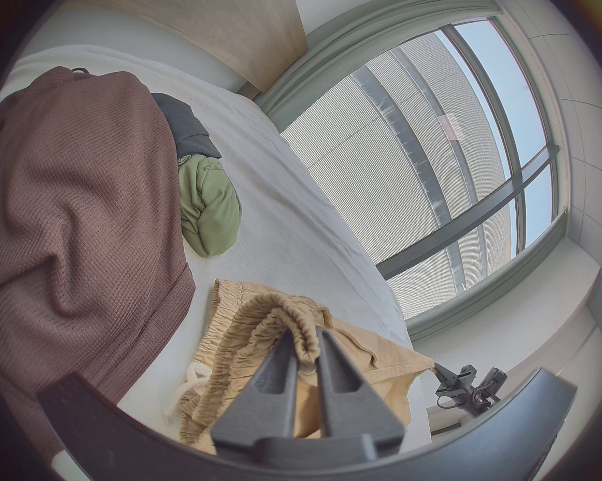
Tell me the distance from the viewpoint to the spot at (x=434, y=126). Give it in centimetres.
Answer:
81.3 centimetres
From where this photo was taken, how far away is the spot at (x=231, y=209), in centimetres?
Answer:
19.2 centimetres
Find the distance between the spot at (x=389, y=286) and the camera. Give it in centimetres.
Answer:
136.2 centimetres
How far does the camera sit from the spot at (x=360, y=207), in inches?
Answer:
47.3 inches
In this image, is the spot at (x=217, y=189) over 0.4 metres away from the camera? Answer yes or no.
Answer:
No
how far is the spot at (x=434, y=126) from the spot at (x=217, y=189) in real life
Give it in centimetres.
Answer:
138.9 centimetres
